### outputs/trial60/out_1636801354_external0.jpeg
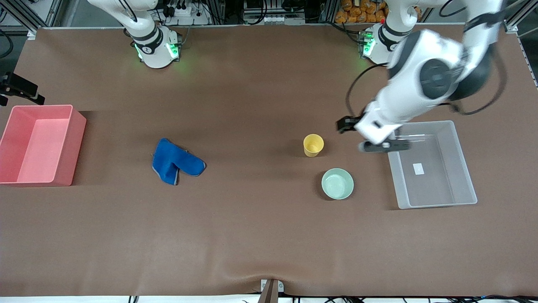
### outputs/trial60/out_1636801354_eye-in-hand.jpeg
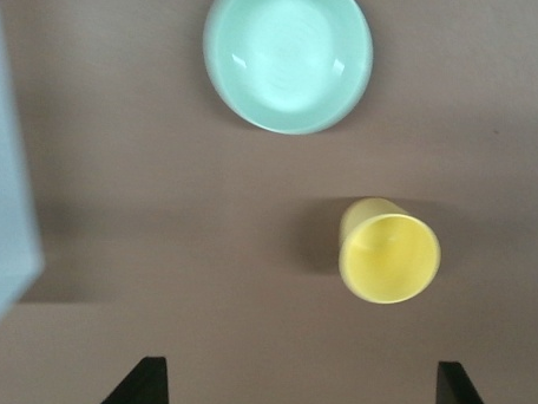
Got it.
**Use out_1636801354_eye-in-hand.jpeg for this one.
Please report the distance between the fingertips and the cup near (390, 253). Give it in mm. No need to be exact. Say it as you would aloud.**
two hundred fifty-seven millimetres

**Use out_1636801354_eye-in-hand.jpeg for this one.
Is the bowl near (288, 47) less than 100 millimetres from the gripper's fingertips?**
no

